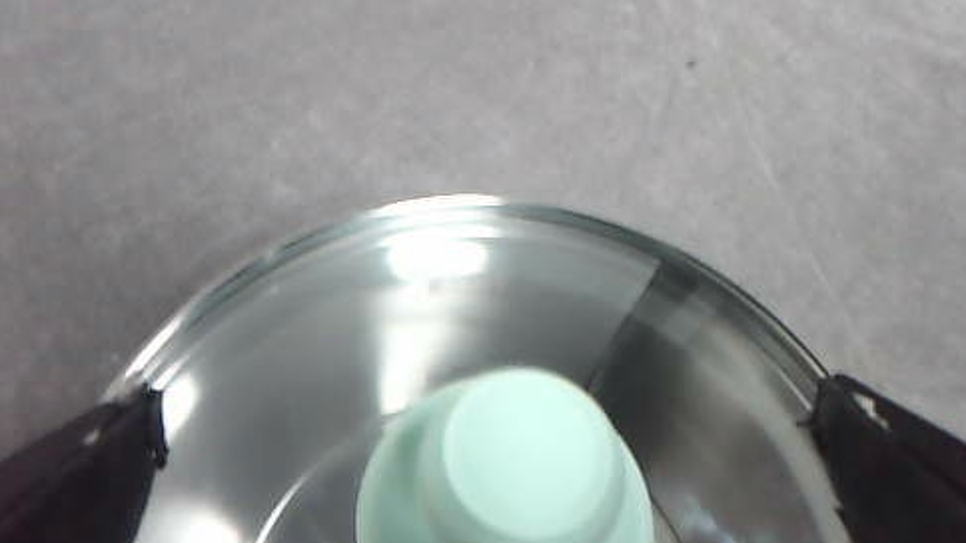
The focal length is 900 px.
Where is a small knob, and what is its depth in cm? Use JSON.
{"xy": [505, 522], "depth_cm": 12.8}
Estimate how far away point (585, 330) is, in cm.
20.6
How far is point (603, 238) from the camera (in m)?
0.209
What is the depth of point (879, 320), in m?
0.379
